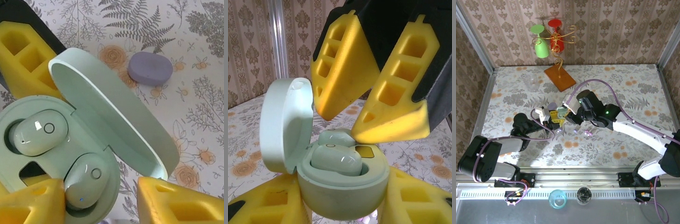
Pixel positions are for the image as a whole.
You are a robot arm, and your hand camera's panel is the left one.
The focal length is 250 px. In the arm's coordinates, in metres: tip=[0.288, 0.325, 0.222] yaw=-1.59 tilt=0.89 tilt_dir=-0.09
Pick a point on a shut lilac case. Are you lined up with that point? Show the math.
Shut lilac case: at (150, 67)
Going straight down, the gripper lands at: (100, 190)
Error right in the picture ≈ 0.088 m
Error up in the picture ≈ 0.168 m
Picture right, in the arm's axes = (cos(yaw), sin(yaw)) = (cos(-1.59), sin(-1.59)) = (-0.019, -1.000)
Picture up, in the arm's axes = (-sin(yaw), cos(yaw)) = (1.000, -0.019)
Move = error right × picture right + error up × picture up = 0.088 × (-0.019, -1.000) + 0.168 × (1.000, -0.019) = (0.166, -0.091) m
New position = tip + move = (0.288, 0.325) + (0.166, -0.091) = (0.454, 0.234) m
Length of the move = √(0.166² + (-0.091)²) = 0.189 m
Lined up (within 0.02 m)? 0.189 ≥ 0.02, so no
